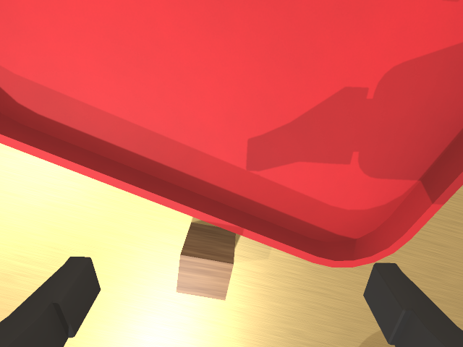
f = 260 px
the cube left/right of gripper:
Left
depth of the cube:
156mm
